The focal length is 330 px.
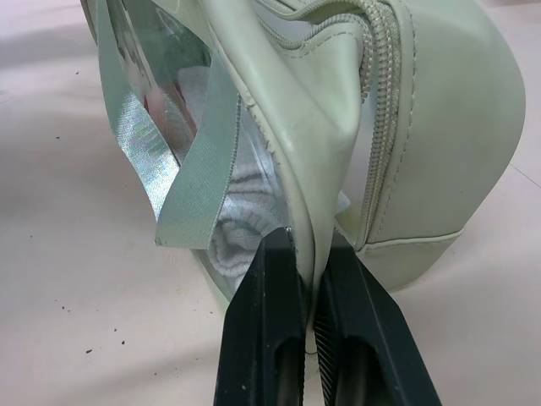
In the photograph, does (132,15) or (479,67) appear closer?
(479,67)

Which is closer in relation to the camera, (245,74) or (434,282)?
(245,74)

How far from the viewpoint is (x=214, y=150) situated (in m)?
0.119

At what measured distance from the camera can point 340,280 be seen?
6.4cm

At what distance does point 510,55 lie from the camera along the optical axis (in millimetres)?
88

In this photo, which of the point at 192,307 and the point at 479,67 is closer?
the point at 479,67

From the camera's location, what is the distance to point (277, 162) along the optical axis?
67 millimetres

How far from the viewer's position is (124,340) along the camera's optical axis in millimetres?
174

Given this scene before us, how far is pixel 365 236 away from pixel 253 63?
0.065 meters

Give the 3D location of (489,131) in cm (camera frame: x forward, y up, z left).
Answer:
(9.4, 2.0, -6.3)

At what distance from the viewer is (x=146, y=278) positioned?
0.641 ft

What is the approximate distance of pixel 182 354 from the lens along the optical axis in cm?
17.0

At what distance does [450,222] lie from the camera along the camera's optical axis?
0.119 meters

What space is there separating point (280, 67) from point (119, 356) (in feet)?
0.544

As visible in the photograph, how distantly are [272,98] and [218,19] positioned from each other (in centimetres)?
2.4

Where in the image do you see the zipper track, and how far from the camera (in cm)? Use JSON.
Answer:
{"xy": [384, 85], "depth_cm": 7.5}

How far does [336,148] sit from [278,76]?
20 millimetres

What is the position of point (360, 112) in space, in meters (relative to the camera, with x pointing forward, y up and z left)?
(0.074, 0.020, -0.021)
